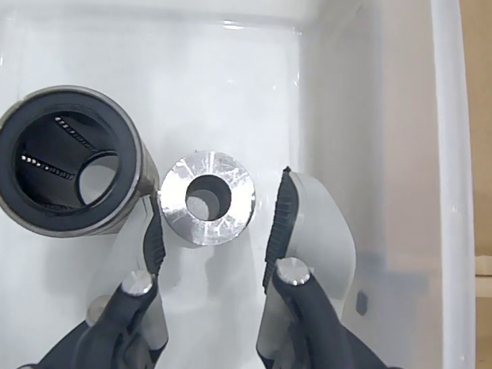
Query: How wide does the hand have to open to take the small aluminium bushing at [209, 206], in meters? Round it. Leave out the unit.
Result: 0.04
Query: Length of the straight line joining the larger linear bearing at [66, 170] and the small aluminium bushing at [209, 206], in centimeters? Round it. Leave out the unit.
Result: 6
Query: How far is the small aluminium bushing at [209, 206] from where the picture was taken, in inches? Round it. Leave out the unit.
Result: 6
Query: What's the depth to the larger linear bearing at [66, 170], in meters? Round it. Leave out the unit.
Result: 0.14
